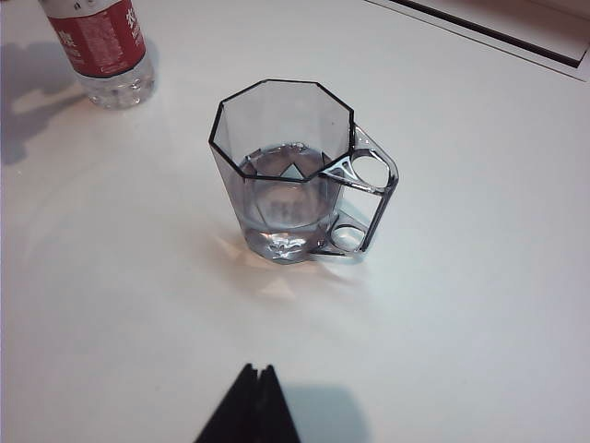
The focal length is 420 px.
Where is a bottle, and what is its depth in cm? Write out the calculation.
Location: (102, 47)
Opposite edges: (69, 61), (139, 26)
Size in the image = √((139 − 69)² + (61 − 26)²) = 78 px
True size ≈ 6.2 cm
Depth = focal length × true size ÷ size in the image = 420 × 6.2 ÷ 78 = 33.4 cm
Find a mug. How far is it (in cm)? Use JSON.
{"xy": [287, 166], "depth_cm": 27.3}
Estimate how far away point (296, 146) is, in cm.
27.9
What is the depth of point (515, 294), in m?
0.281
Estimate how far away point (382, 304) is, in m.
0.277
